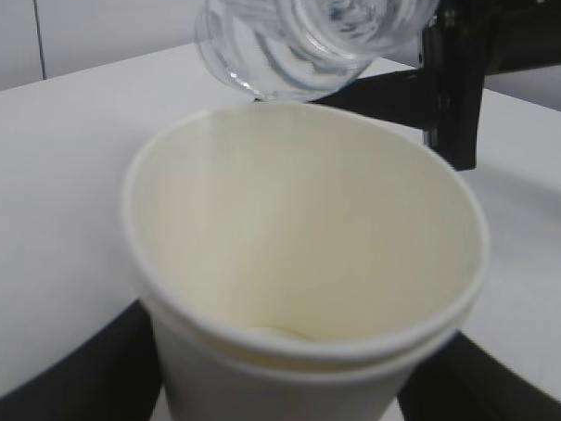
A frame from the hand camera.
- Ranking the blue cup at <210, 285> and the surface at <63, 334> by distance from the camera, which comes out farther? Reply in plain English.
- I can't answer that: there isn't a blue cup in the photo.
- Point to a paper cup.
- <304, 264>
